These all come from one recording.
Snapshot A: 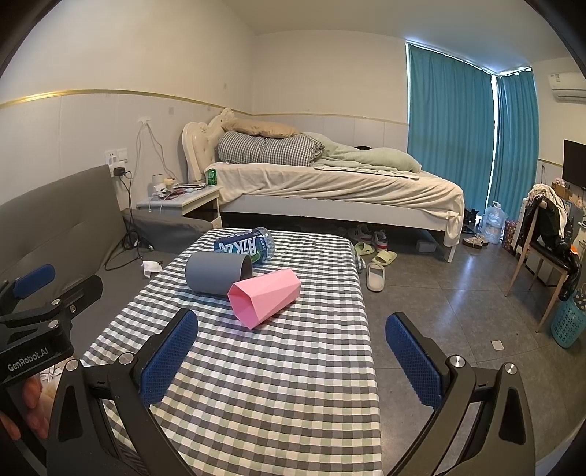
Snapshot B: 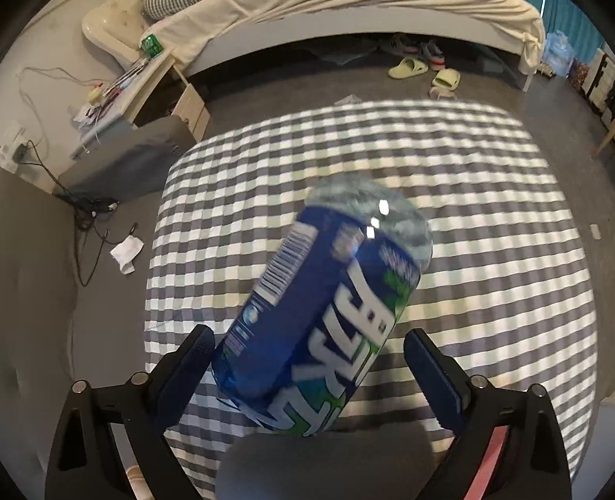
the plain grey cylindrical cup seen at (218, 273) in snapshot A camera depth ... 33 cm
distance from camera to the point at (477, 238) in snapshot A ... 182 cm
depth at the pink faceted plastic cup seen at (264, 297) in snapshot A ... 29 cm
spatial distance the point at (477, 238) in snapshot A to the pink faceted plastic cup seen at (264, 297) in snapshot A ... 252 cm
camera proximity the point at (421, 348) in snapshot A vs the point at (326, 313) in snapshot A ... the point at (421, 348) in snapshot A
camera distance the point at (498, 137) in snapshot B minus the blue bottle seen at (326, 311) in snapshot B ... 7 cm
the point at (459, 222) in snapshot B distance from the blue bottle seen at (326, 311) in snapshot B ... 12 cm
